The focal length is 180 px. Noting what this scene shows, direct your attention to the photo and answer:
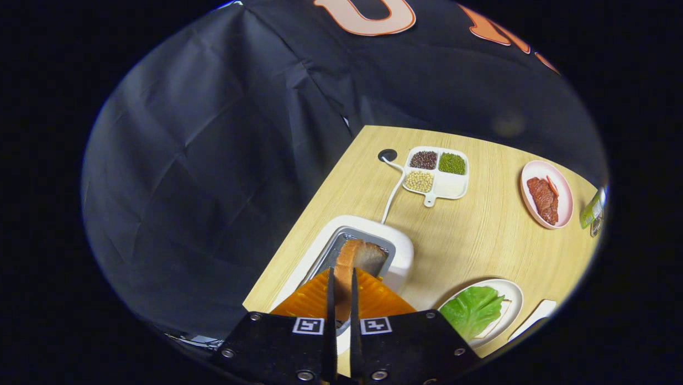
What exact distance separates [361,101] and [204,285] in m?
1.226

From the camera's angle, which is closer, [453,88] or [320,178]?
[453,88]

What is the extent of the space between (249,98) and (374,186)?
2.079 ft

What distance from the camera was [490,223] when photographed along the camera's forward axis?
10.83 inches

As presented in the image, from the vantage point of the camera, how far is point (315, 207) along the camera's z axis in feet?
1.606

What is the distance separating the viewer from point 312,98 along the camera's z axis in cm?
73.5

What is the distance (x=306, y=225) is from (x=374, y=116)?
0.688 meters

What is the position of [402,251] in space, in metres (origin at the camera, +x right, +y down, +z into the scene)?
(0.064, 0.071, 0.174)

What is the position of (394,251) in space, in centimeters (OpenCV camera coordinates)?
(5.6, 7.2, 17.8)

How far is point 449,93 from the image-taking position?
0.430 metres

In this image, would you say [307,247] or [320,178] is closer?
[307,247]

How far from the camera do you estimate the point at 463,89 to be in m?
0.375

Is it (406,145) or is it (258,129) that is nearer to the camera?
(406,145)

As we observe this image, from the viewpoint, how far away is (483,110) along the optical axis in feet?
1.271

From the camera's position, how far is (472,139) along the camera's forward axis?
0.417 m

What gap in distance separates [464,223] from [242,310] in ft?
3.601

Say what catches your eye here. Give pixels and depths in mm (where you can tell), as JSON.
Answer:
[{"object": "leafy greens", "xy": [471, 310], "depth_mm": 176}, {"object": "divided white tray", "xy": [450, 185], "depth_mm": 354}, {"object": "wooden table", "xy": [471, 240], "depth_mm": 276}, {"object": "white toaster", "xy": [397, 251], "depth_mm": 175}, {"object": "white cord", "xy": [392, 195]}, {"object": "pink plate", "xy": [559, 212]}]

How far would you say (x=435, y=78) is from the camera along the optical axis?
0.414 metres
